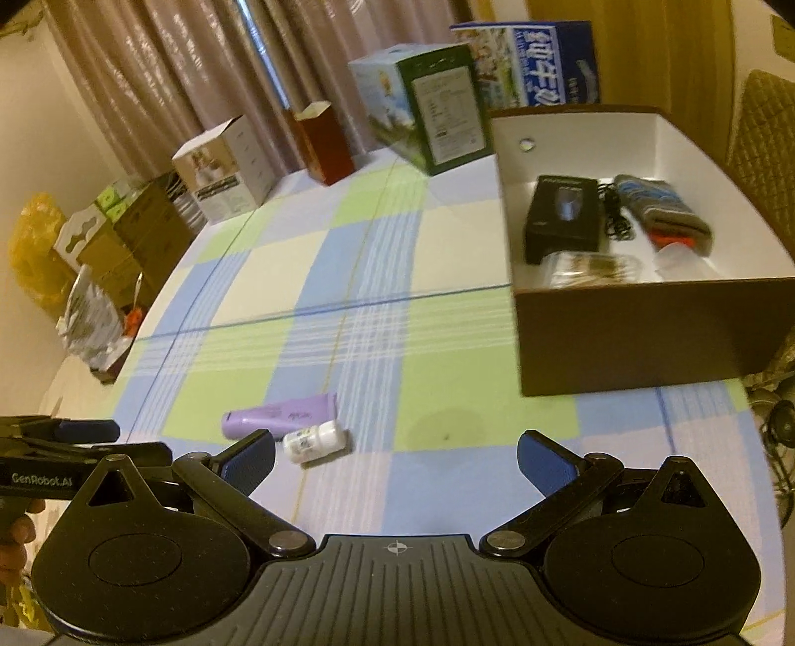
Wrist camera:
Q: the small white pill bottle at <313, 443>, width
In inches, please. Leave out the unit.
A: 1
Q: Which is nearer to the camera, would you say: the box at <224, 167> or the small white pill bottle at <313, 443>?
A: small white pill bottle
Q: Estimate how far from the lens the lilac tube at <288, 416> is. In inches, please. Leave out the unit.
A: 13
